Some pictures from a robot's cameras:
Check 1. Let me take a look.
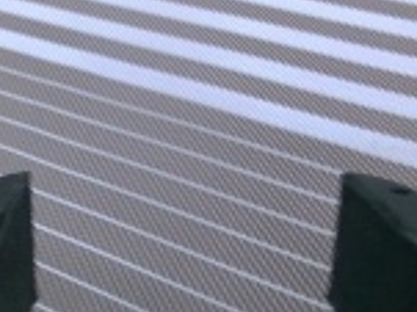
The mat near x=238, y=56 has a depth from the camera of 10.2 in.
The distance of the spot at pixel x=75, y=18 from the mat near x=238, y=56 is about 3.2 in.
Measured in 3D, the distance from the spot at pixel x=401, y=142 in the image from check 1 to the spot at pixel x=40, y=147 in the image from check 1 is 5.3 in.
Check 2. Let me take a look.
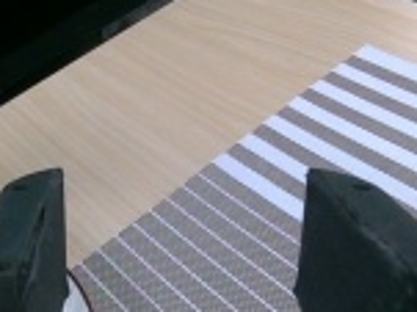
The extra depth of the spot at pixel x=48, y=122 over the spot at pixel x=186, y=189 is 2.4 in.
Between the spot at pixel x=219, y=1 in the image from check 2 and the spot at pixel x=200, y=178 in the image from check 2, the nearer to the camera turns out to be the spot at pixel x=200, y=178 in the image from check 2.
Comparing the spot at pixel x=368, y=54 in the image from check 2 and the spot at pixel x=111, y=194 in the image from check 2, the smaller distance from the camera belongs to the spot at pixel x=111, y=194 in the image from check 2.
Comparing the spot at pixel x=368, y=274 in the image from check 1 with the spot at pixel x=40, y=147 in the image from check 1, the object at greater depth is the spot at pixel x=40, y=147 in the image from check 1.
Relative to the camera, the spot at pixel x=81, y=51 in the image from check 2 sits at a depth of 62.2 in.
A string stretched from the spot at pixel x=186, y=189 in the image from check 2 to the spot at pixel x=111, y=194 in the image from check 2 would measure 1.8 in.
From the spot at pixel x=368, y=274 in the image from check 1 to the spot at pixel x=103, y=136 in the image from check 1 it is 6.2 in.
